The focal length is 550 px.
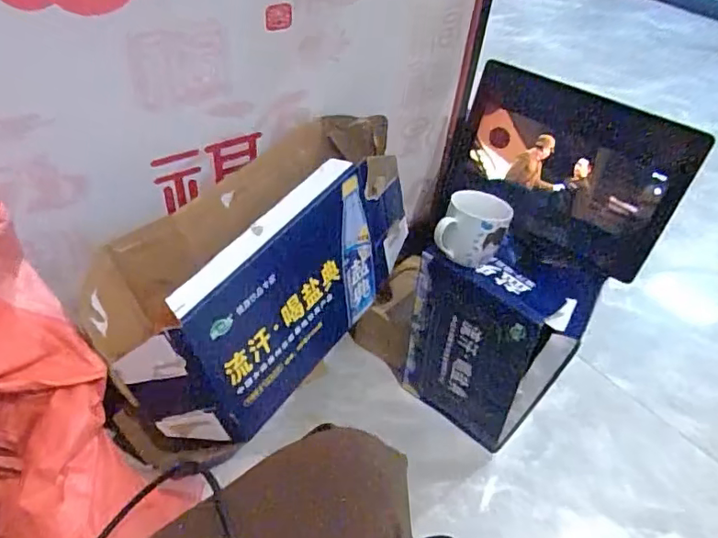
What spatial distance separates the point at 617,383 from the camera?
1032mm

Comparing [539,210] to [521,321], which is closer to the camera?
[521,321]

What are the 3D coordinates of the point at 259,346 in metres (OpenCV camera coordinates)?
(-0.124, 0.096, 0.681)

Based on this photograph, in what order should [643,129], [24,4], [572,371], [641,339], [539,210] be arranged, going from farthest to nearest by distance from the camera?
[641,339], [572,371], [539,210], [643,129], [24,4]

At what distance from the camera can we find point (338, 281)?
0.781 meters

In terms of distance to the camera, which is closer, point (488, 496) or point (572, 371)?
point (488, 496)

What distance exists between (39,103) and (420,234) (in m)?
0.667

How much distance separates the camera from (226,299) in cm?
61.6

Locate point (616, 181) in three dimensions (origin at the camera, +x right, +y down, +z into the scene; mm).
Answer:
(351, -119, 746)

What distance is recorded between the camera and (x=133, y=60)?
55.4 centimetres

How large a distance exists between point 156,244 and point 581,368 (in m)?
0.797

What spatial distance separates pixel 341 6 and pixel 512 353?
50.2cm

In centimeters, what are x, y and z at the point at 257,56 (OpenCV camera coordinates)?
(-11.8, -24.7, 63.8)

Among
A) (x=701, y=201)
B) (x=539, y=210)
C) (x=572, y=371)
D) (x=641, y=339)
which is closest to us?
(x=539, y=210)

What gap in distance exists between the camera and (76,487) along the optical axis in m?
0.518

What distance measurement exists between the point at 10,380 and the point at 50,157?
227mm

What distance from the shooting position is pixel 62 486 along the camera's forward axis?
1.689ft

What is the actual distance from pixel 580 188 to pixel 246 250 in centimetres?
47.6

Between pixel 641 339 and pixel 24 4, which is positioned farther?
pixel 641 339

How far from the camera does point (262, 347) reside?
0.685 m

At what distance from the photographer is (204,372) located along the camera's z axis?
621 mm

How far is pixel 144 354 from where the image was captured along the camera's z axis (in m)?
0.592

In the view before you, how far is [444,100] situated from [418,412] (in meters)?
0.524
